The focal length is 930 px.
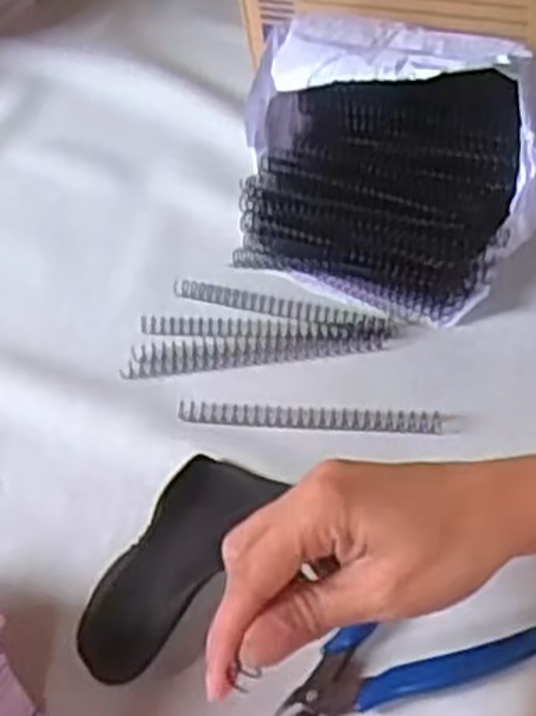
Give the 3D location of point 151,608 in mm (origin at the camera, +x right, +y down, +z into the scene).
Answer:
(-52, 113, 452)

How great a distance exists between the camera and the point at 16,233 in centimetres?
69.9

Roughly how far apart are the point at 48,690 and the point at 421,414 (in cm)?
22.4

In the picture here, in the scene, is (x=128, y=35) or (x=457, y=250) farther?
(x=128, y=35)

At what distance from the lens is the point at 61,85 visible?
2.713 feet

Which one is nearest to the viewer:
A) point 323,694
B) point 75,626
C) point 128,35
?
point 323,694

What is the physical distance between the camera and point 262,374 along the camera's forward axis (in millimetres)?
558

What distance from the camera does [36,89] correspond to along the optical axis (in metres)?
0.83

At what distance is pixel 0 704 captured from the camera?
1.346ft

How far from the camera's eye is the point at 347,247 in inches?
22.96

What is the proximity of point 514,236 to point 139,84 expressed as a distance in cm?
39.8

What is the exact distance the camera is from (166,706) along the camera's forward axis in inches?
16.93

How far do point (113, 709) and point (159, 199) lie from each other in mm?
385

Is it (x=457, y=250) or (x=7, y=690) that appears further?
(x=457, y=250)

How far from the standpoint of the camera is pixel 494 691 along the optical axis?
1.321 feet

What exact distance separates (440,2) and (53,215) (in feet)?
1.05

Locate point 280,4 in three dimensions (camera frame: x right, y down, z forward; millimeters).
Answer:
(9, -256, 658)

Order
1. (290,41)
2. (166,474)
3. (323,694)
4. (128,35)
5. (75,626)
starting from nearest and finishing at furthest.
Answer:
(323,694) < (75,626) < (166,474) < (290,41) < (128,35)

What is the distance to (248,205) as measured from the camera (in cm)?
62.3

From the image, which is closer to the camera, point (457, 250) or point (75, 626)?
point (75, 626)

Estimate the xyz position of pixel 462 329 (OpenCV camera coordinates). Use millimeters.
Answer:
(118, -17, 555)

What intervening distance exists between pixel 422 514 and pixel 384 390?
19.4cm

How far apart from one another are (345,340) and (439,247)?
0.08 m
